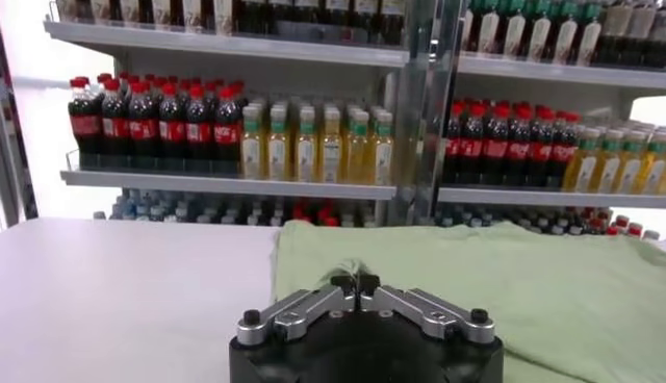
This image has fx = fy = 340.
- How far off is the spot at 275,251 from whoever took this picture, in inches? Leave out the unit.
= 16.0
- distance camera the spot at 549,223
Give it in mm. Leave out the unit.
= 1189
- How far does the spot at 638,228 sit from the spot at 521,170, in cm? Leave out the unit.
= 50.5
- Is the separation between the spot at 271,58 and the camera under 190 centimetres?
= yes
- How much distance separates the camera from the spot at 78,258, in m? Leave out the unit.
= 0.361
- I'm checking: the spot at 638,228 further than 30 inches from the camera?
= yes
